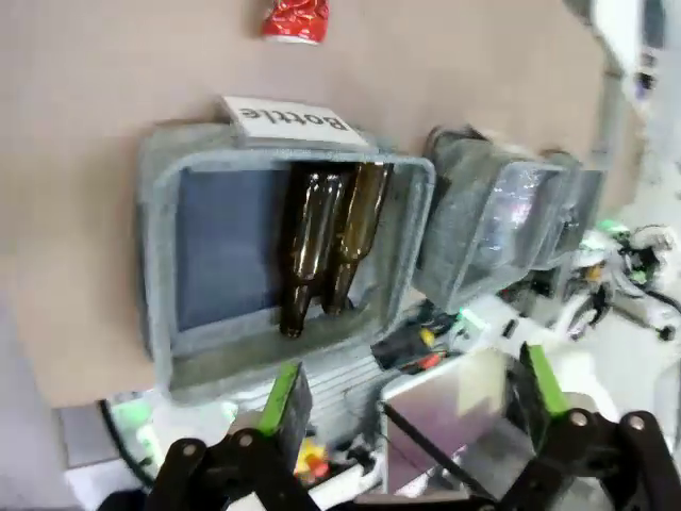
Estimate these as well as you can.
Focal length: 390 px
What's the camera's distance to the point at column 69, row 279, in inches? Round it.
Estimated at 11 in.
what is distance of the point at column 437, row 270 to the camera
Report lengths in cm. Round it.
It's roughly 49 cm from the lens.
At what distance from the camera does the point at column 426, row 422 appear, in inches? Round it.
Looks like 41 in.
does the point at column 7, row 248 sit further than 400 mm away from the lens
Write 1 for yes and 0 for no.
0
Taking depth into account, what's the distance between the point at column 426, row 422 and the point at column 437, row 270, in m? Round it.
It's about 0.73 m.
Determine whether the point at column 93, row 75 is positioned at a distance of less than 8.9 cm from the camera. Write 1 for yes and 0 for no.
0
